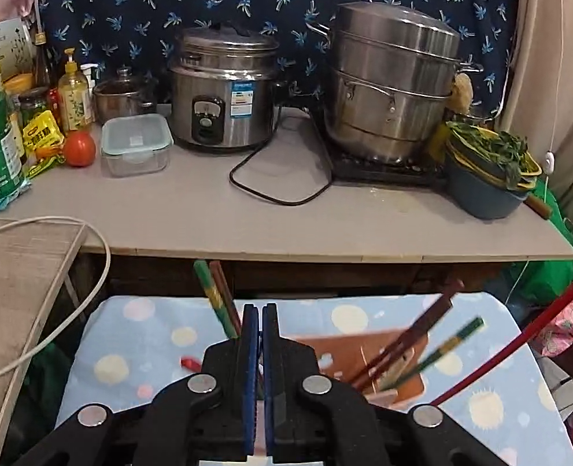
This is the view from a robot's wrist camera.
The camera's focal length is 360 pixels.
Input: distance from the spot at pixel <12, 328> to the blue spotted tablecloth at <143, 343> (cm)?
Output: Approximately 17.8 cm.
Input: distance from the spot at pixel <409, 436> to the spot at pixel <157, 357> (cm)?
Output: Approximately 41.7 cm.
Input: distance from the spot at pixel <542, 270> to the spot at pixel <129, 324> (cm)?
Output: Approximately 100.5 cm.
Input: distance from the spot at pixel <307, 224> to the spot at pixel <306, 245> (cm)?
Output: Approximately 5.6 cm.
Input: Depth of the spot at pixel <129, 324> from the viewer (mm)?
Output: Approximately 449 mm.
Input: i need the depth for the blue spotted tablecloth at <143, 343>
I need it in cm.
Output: It's about 42.9 cm away.
